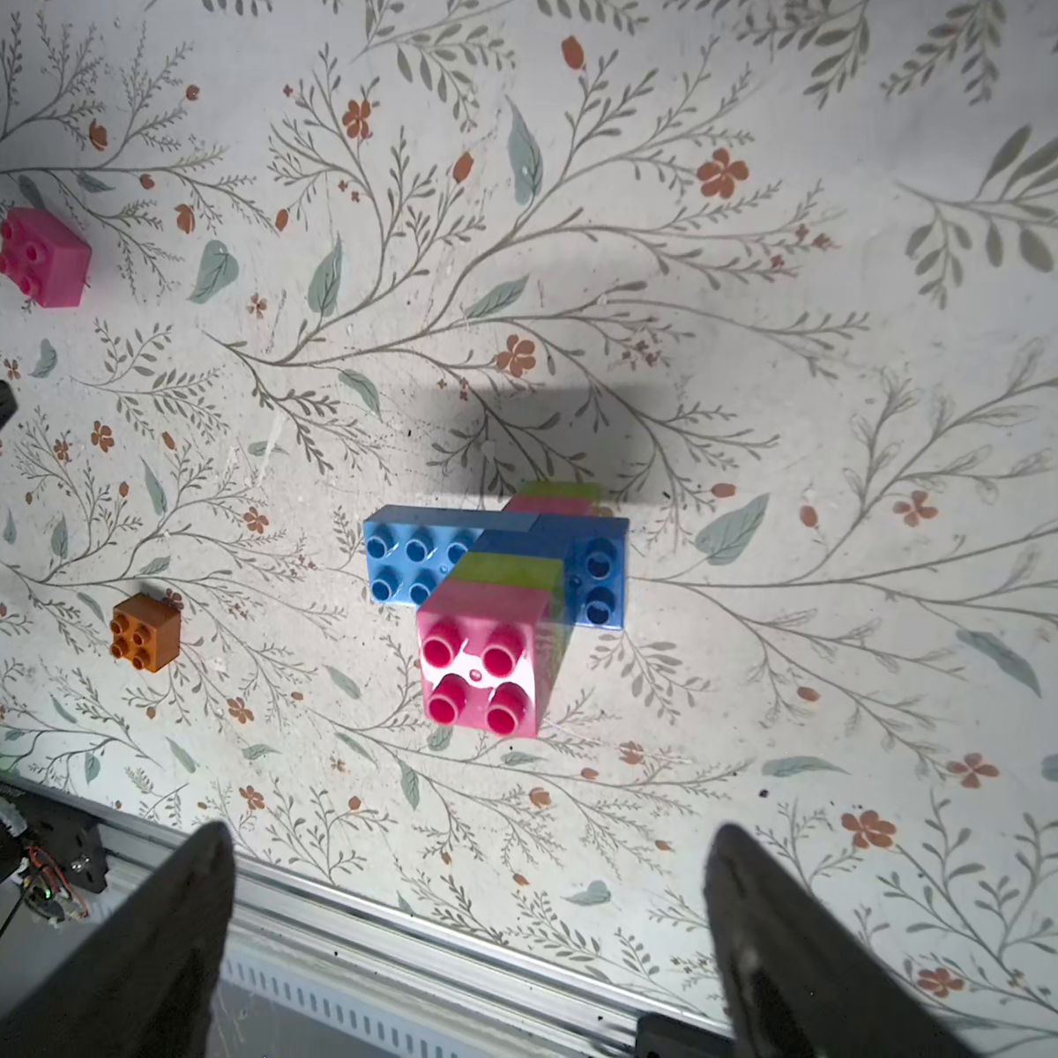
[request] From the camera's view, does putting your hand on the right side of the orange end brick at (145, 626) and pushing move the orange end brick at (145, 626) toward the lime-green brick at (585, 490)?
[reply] no
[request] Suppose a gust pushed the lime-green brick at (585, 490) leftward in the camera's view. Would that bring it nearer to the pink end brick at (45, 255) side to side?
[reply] yes
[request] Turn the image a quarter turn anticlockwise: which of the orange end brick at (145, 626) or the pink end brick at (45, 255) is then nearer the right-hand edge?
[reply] the orange end brick
